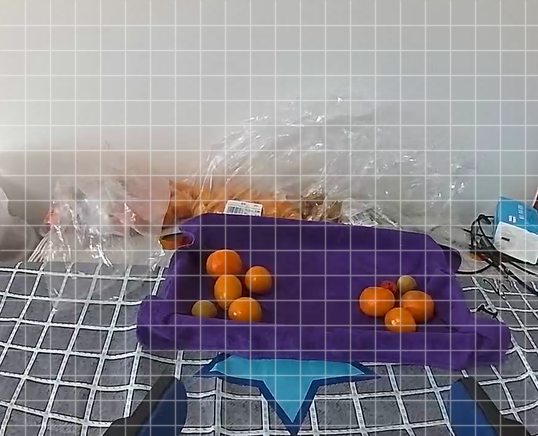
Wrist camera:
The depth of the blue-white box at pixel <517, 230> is 525 millimetres.
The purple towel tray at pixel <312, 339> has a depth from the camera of 341 millimetres.
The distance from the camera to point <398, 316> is 369 millimetres.
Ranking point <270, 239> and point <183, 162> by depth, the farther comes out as point <183, 162>.
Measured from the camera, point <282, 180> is 590 millimetres away.
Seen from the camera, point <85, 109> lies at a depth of 572 millimetres.
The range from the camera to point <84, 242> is 454 millimetres.
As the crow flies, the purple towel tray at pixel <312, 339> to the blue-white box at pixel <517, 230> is 427 millimetres.
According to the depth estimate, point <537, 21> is 501 millimetres from the camera.
